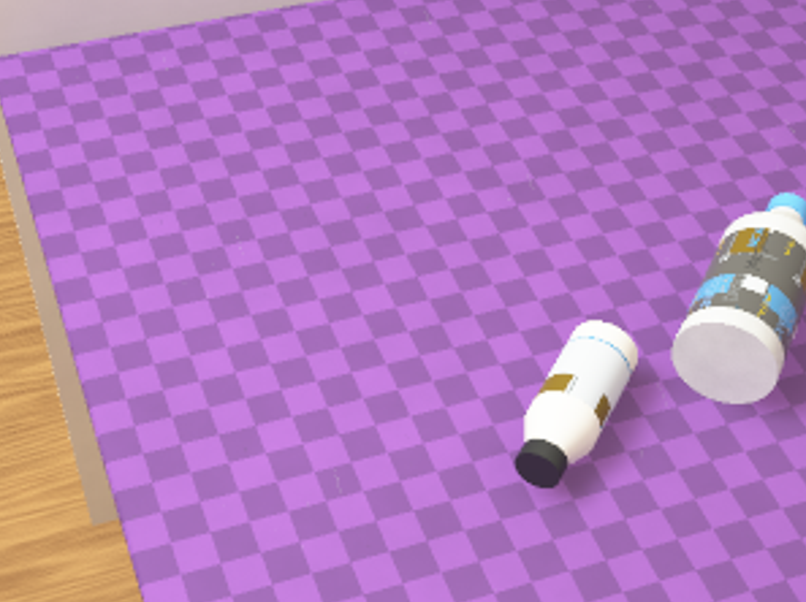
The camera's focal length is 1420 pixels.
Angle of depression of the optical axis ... 45 degrees
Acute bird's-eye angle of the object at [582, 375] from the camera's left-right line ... 64 degrees
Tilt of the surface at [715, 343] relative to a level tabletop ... 90 degrees
